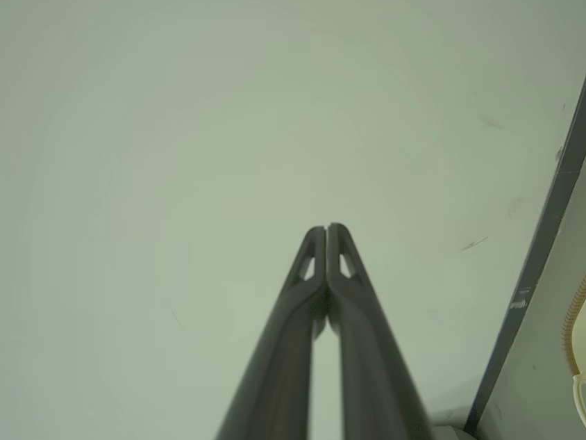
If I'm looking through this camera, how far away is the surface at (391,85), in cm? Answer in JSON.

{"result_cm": 48.5}

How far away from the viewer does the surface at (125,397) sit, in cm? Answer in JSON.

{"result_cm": 88.2}

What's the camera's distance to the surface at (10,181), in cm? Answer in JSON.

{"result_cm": 53.1}

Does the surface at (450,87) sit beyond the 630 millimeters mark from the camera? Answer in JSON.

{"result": false}

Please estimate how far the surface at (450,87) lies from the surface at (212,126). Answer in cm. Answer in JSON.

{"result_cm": 34.6}

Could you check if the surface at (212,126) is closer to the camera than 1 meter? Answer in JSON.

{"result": true}

